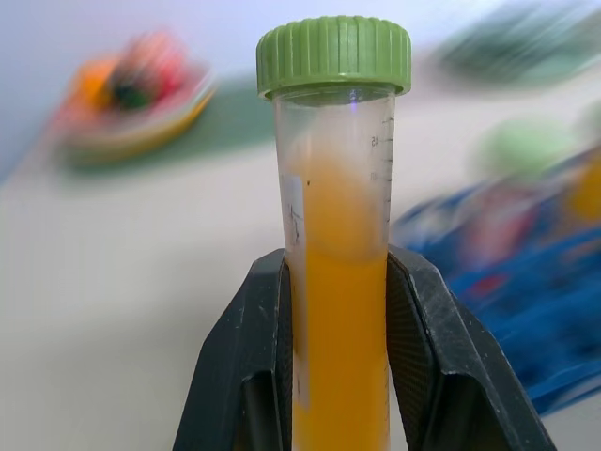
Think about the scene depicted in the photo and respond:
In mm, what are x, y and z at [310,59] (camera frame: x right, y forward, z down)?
(2, 68, -31)

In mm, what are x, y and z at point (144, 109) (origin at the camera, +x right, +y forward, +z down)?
(-202, 471, -151)

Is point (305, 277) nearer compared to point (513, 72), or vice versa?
point (305, 277)

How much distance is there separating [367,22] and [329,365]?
0.072m

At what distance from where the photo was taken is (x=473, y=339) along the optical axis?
62 mm

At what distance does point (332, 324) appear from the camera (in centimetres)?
8.1

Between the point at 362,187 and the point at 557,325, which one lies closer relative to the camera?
the point at 362,187

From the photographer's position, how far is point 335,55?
6.7cm

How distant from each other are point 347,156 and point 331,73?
16 mm

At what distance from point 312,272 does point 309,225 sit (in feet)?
0.033

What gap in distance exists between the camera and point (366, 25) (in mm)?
68

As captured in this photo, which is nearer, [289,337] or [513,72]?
[289,337]

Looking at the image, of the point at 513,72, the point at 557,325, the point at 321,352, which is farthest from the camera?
the point at 513,72

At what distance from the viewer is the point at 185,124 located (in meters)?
0.490

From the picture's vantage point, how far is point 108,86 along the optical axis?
0.468 meters

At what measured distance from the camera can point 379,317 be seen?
0.276 ft

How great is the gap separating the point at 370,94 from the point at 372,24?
12 millimetres

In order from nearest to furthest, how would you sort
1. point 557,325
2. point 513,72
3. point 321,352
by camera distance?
point 321,352 → point 557,325 → point 513,72

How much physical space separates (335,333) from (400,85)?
54 mm

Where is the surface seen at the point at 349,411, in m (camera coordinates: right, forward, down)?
(0.011, 0.088, 0.044)

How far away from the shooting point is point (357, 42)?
0.068 meters

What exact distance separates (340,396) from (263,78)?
0.073 meters

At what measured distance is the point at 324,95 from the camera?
7.1 centimetres
